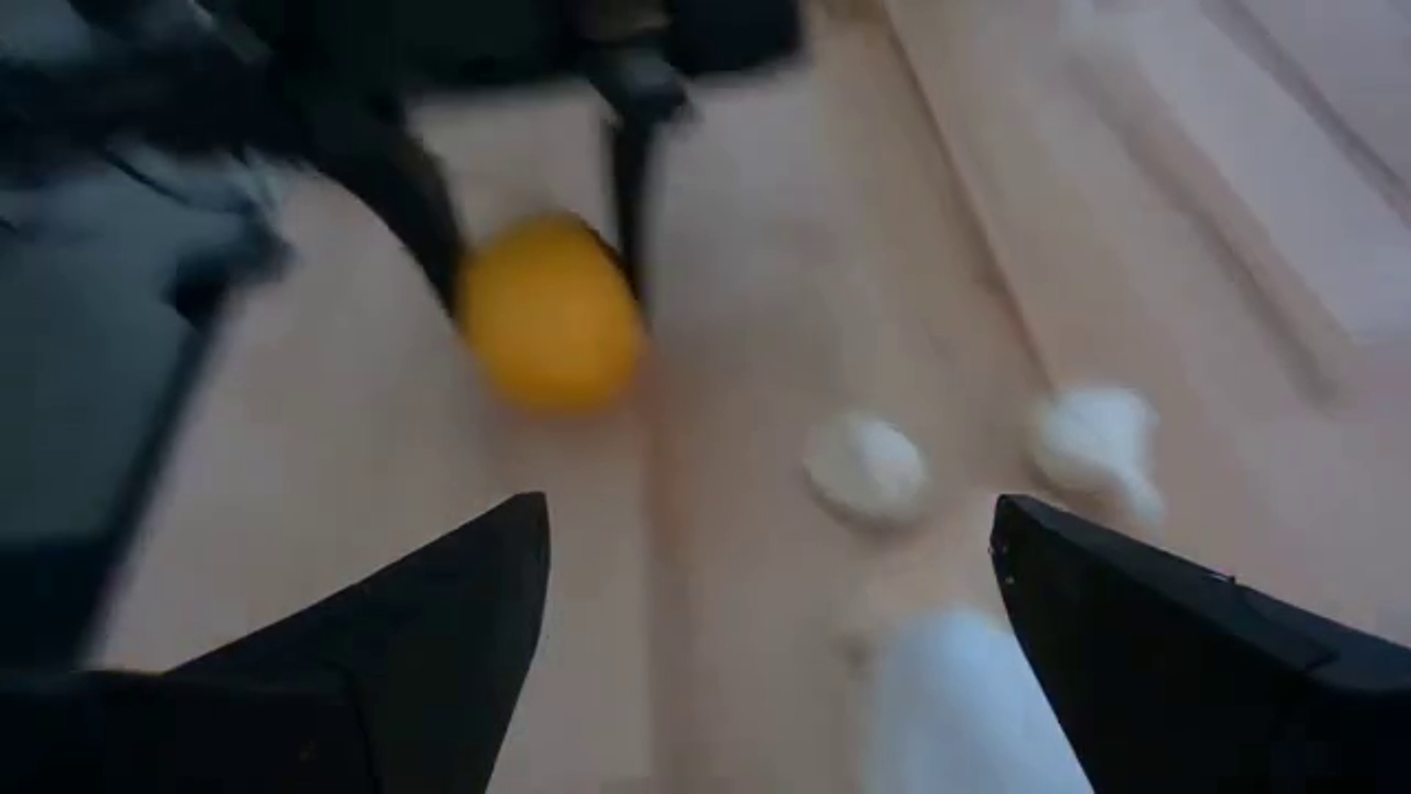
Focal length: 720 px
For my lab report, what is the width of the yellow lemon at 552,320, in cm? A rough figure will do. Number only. 5
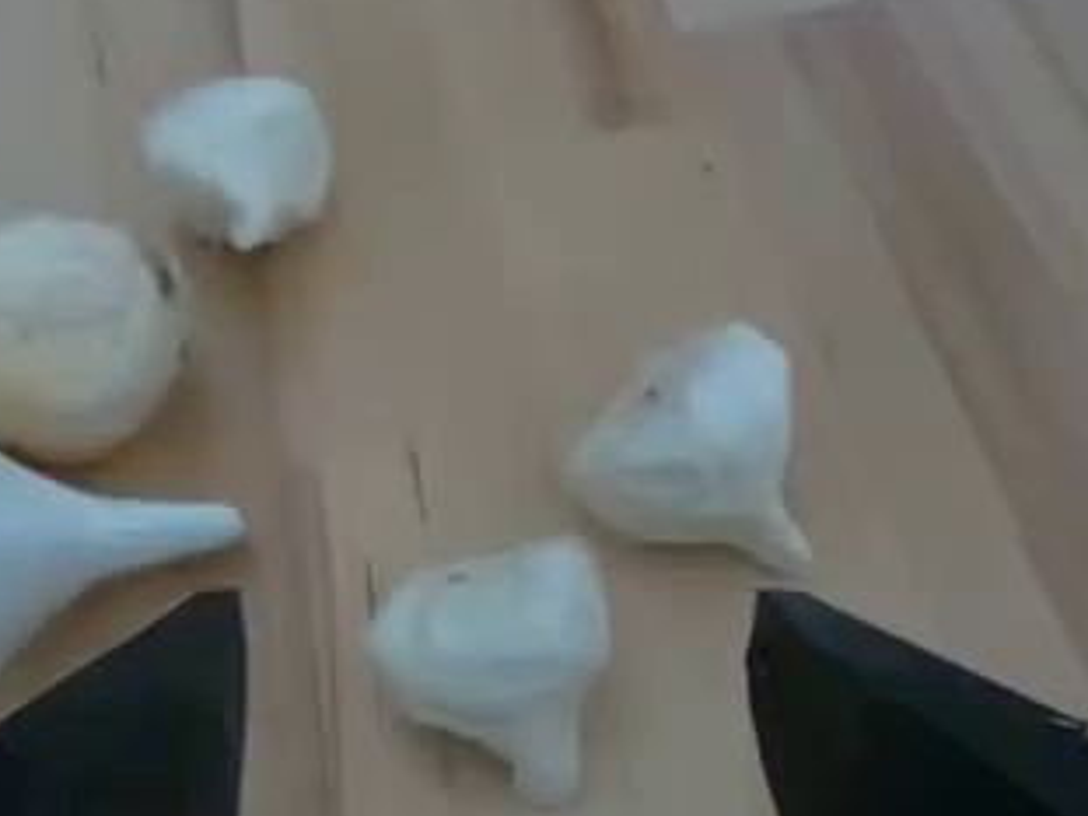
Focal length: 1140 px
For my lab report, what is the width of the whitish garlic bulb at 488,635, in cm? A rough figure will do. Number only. 3
